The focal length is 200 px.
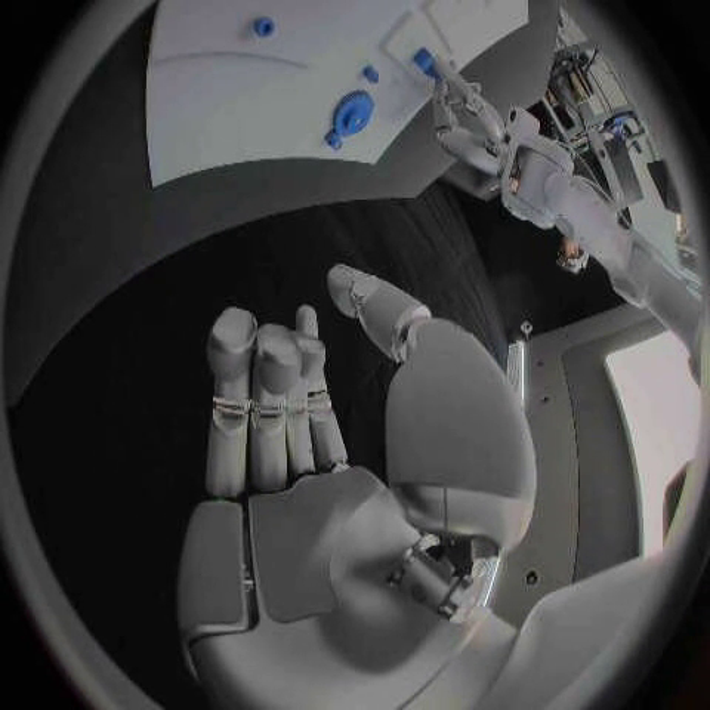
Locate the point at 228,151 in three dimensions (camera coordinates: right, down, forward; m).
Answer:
(-0.126, -0.169, 0.145)

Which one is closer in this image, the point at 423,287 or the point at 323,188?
the point at 323,188

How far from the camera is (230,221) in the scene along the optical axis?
0.801ft

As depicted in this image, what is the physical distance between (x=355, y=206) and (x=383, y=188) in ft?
1.576

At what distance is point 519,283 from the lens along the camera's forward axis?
2.481 metres

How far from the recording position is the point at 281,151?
0.194 metres

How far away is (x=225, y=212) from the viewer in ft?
0.727

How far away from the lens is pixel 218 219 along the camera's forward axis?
0.729 ft

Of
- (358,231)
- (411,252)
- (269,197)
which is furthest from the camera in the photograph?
(411,252)

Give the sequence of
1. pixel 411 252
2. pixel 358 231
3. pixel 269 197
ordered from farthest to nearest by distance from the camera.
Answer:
pixel 411 252 → pixel 358 231 → pixel 269 197

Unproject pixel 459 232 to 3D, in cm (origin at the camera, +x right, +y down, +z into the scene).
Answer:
(125.8, -110.5, 192.3)

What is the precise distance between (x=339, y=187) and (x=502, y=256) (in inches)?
134.77

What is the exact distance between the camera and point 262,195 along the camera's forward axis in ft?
0.813

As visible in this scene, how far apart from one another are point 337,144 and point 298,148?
54mm

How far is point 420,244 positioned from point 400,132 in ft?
3.642

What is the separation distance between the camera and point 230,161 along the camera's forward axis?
6.20 inches

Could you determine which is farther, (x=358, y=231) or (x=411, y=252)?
(x=411, y=252)

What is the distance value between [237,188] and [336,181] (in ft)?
0.661

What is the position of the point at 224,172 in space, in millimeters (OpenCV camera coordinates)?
(-143, -166, 165)

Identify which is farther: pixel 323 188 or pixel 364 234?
pixel 364 234

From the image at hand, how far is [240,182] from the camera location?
0.197m

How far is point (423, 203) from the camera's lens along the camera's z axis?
140.5 cm

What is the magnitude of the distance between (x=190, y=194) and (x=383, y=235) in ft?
3.313
